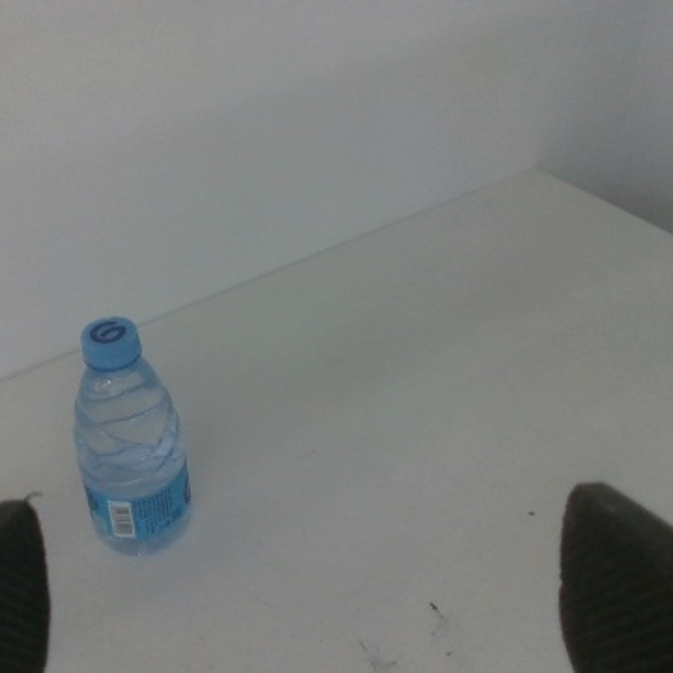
The bottle is positioned to the gripper's left.
Along where the gripper points, the separation between its tips and the bottle is 33 centimetres.
